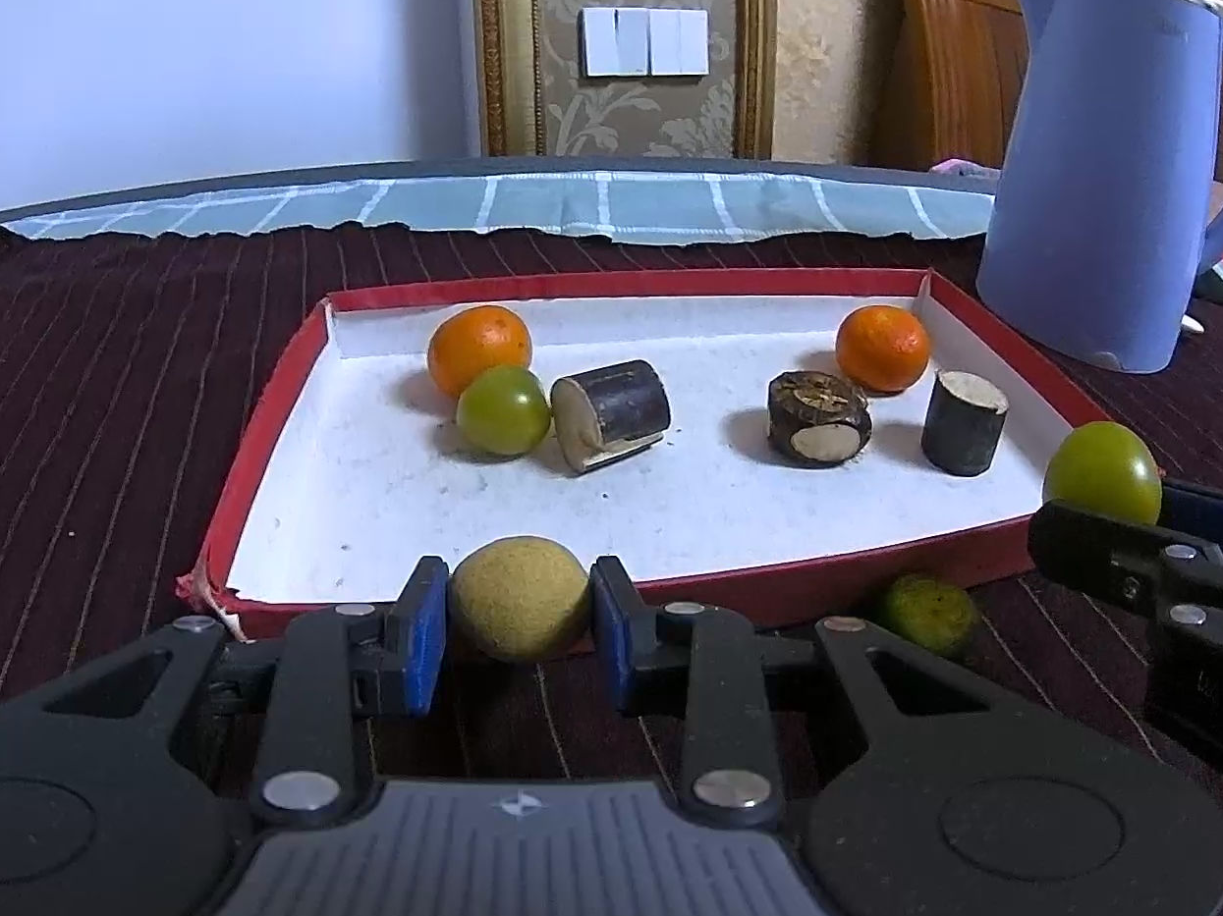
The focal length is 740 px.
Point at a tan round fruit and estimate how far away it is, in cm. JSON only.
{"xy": [523, 593], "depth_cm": 13.9}
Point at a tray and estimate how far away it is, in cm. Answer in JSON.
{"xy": [354, 478], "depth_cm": 26.9}
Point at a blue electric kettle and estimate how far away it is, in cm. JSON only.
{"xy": [1101, 239], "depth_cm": 30.3}
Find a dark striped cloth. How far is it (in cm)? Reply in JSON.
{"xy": [4, 513], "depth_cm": 25.3}
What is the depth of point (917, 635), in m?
0.17
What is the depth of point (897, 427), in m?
0.28
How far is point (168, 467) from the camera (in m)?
0.28
